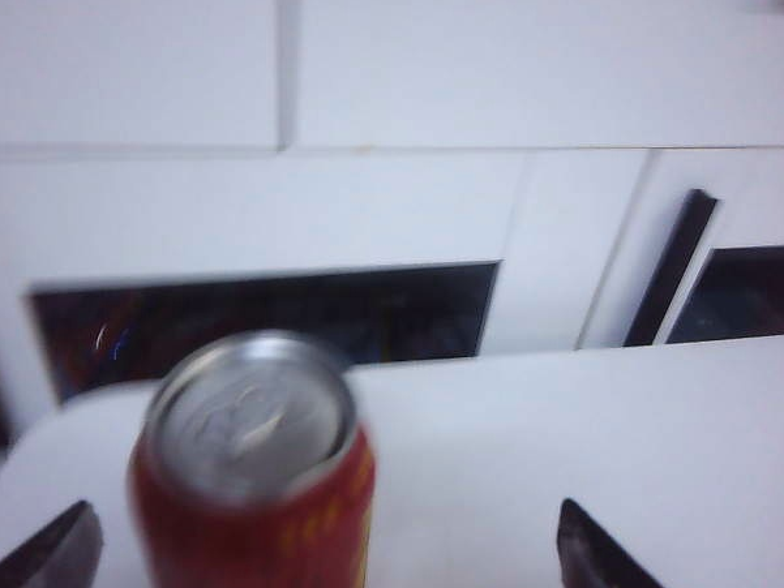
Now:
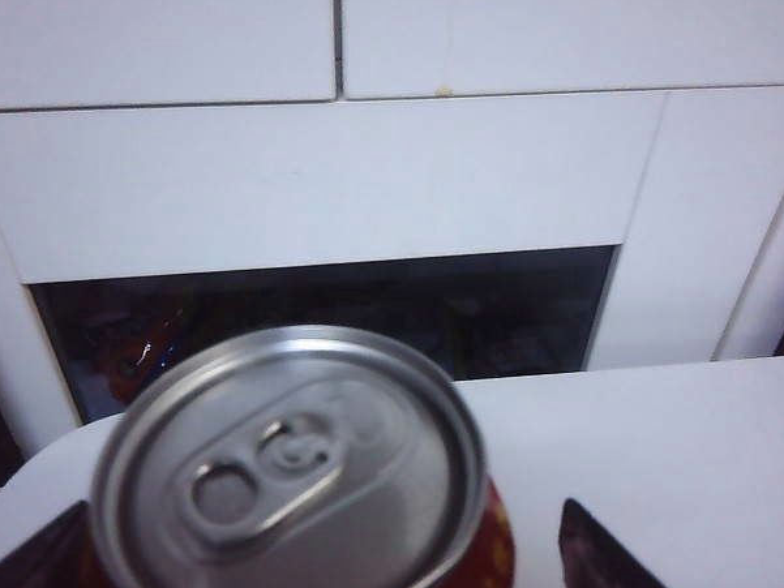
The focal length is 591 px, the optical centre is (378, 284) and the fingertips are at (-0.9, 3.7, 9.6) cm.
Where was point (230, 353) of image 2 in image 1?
[213, 352]
